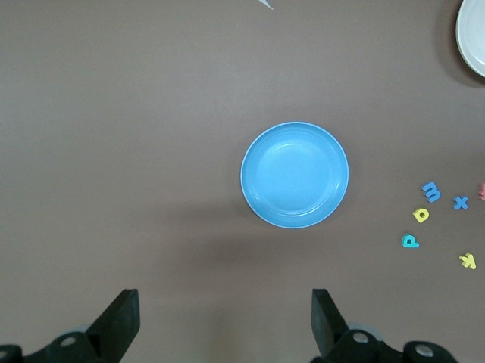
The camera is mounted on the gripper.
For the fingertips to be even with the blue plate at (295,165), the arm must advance 15.5 inches.
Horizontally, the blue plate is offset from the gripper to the right.
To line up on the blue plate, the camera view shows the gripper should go up.
